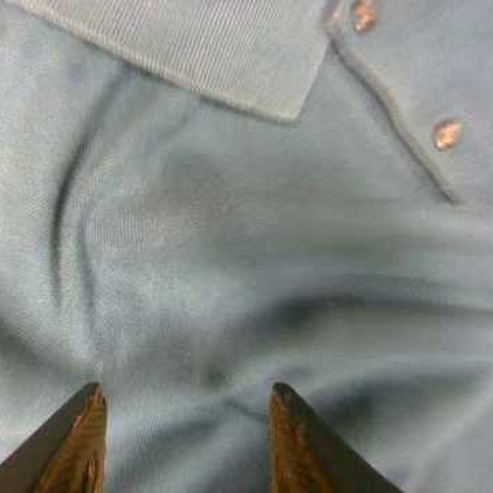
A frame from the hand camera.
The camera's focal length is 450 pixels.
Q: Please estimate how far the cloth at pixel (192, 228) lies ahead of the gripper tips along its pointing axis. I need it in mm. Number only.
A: 83
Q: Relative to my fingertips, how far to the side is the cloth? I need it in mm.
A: right by 1
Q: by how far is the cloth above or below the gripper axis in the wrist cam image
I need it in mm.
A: up by 5
